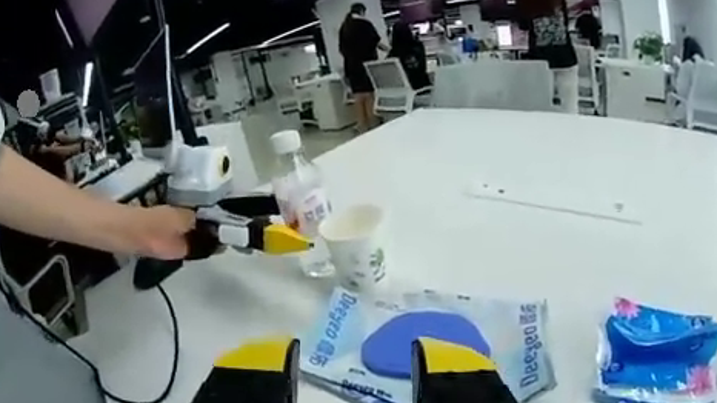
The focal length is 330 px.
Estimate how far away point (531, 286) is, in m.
0.294
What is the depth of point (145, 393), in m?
0.248
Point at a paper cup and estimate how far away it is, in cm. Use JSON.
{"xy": [356, 245], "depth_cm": 30.9}
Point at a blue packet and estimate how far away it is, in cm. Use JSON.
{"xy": [394, 345], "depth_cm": 26.4}
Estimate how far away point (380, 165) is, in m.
0.714
